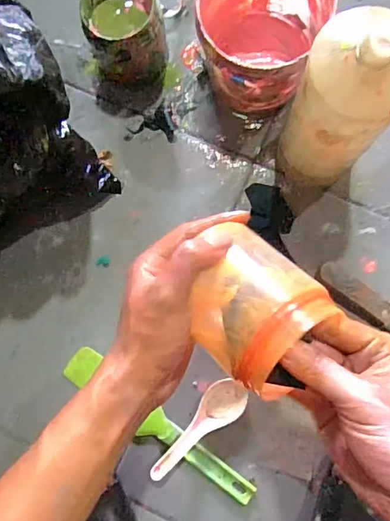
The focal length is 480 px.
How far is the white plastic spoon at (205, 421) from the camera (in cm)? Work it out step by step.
Opposite edges: (236, 380), (157, 481)
Actual size across the line of sight ~ 13.6 cm
Apparent size = sqrt((236 - 157)**2 + (481 - 380)**2) = 128 px
Distance from the camera = focal length * actual size / apparent size = 480 * 13.6 / 128 = 51.0 cm
